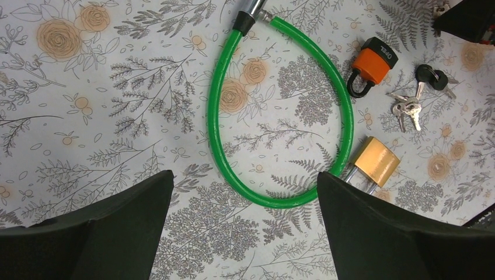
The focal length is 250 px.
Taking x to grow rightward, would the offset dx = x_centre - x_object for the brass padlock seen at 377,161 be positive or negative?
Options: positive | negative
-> negative
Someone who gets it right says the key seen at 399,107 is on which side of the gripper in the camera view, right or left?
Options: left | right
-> right
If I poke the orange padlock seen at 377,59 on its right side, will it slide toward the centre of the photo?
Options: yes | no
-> yes
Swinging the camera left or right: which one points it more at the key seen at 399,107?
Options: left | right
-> right
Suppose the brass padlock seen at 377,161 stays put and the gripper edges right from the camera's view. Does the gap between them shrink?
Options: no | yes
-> yes
